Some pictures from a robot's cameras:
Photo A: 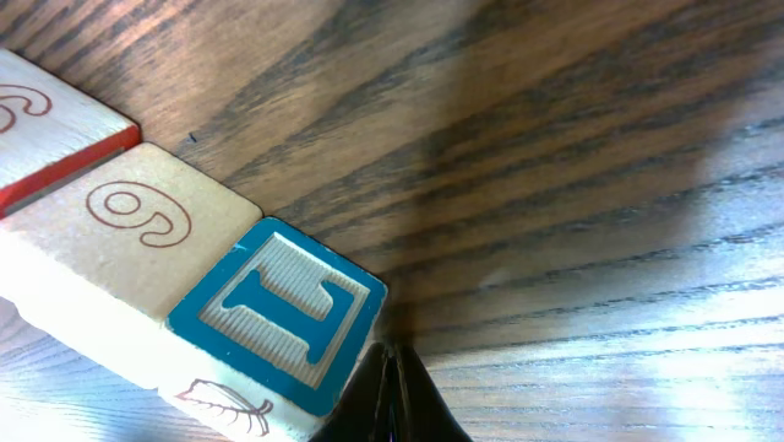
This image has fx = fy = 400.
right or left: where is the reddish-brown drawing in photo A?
left
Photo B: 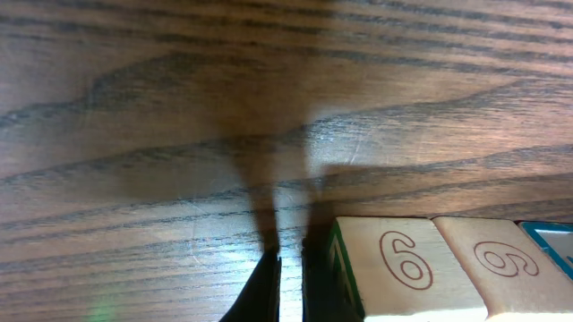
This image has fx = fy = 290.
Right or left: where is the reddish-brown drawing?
right
